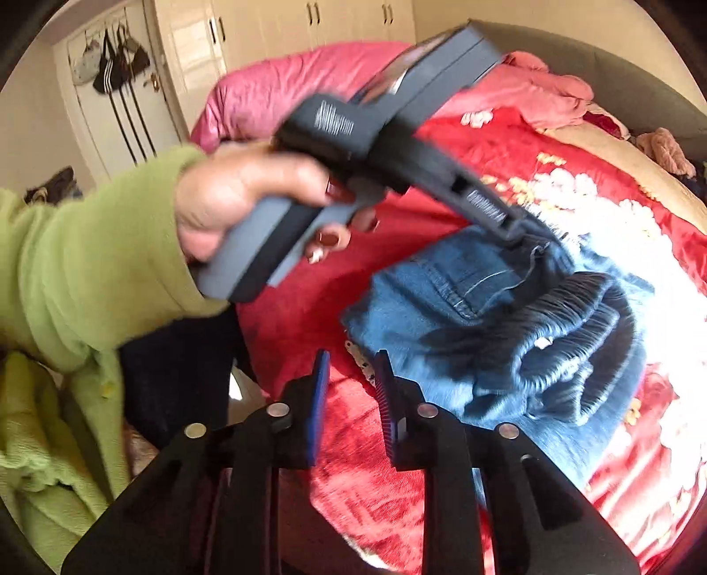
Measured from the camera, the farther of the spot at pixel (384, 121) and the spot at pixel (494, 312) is the spot at pixel (494, 312).
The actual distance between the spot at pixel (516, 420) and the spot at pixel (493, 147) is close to 38.6cm.
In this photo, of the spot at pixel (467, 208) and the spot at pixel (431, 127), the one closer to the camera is the spot at pixel (467, 208).
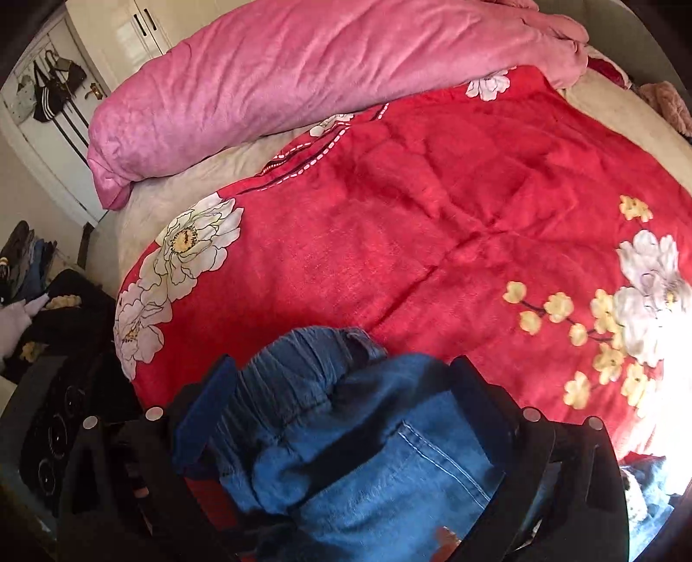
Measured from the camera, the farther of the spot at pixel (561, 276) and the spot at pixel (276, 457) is the spot at pixel (561, 276).
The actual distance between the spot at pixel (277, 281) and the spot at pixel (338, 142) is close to 16.0cm.
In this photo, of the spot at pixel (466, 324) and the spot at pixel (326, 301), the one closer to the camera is the spot at pixel (466, 324).
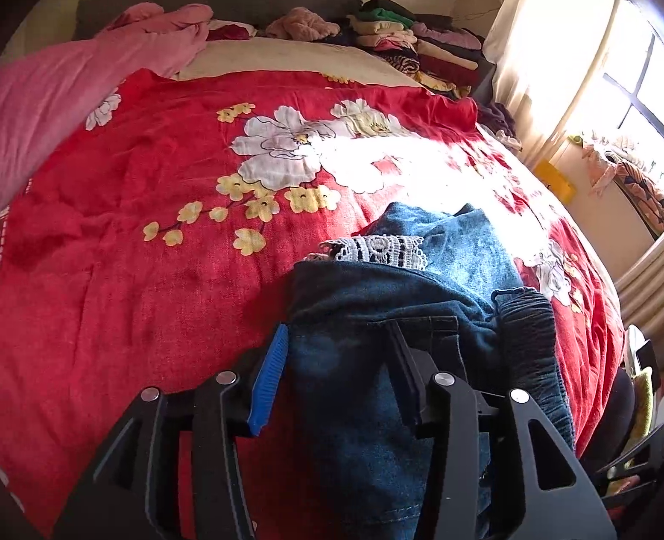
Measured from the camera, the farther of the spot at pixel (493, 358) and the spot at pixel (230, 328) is the spot at pixel (230, 328).
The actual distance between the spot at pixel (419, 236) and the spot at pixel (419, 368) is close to 11.4cm.
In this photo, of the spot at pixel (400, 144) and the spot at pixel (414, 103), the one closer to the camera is the spot at pixel (400, 144).
